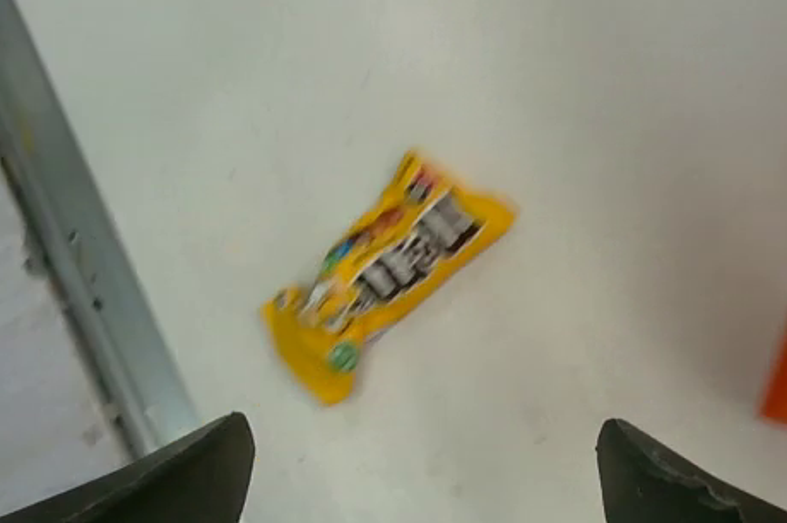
Distance from the claw tips to the yellow candy wrapper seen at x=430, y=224 is estimated at 19 cm.
